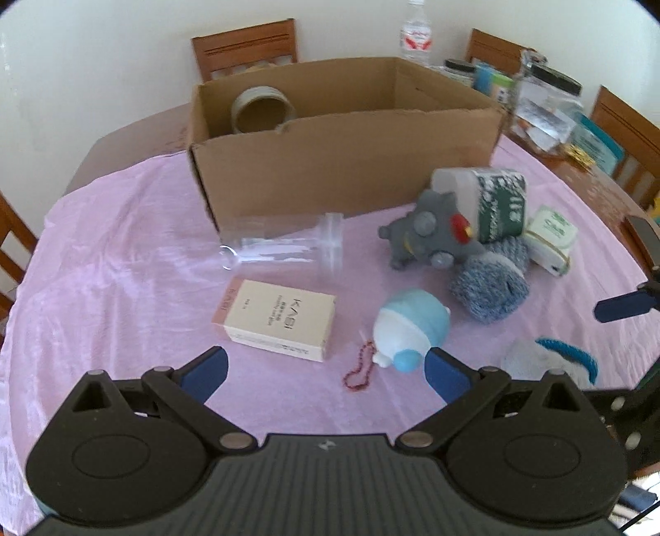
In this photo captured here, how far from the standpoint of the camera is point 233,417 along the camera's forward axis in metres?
0.174

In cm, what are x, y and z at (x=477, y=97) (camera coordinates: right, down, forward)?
(16.2, -19.2, 26.0)

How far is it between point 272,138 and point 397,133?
9.9cm

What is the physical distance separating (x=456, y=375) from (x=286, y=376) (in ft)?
0.398

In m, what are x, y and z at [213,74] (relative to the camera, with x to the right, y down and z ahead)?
(-0.413, -0.738, 0.889)

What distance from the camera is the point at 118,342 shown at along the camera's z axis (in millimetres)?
205

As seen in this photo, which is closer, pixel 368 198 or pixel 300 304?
pixel 300 304

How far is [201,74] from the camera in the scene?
2.833ft

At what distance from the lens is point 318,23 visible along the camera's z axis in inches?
35.21

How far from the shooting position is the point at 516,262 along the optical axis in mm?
200

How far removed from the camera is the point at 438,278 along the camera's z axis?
23.6 cm

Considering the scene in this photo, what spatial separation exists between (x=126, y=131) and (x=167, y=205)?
0.410 metres

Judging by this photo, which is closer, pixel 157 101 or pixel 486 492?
pixel 486 492

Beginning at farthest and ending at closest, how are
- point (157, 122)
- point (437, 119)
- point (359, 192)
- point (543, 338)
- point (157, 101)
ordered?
point (157, 101), point (157, 122), point (359, 192), point (437, 119), point (543, 338)

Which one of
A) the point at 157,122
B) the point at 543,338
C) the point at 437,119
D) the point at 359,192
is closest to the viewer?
the point at 543,338

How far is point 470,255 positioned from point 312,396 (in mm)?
142

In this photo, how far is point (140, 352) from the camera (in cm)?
20.1

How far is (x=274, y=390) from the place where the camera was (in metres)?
0.186

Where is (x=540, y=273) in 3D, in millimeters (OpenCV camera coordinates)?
(199, -3, 235)

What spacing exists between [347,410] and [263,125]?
0.370m

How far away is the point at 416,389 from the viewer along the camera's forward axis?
0.182m

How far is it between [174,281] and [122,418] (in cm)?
20.5

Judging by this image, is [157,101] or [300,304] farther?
[157,101]
